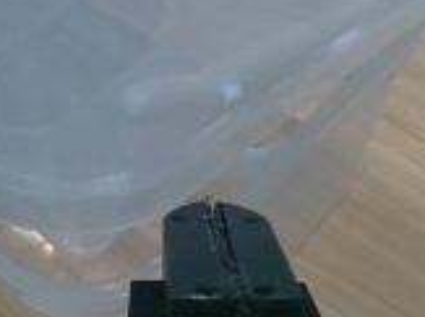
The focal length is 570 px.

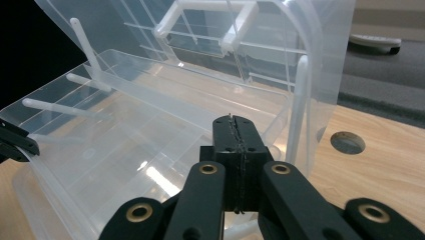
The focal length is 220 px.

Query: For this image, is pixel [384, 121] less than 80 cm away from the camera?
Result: yes
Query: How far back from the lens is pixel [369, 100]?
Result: 123.6 cm
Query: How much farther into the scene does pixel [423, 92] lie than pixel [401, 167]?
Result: 89.5 cm
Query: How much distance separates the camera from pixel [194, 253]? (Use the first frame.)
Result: 9.5 cm
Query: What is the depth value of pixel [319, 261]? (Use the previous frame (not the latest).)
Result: 26.2 cm
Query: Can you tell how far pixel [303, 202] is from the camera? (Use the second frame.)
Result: 5.7 cm
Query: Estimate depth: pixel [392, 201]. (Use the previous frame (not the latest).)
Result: 28.4 cm
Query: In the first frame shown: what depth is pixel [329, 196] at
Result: 26.5 cm
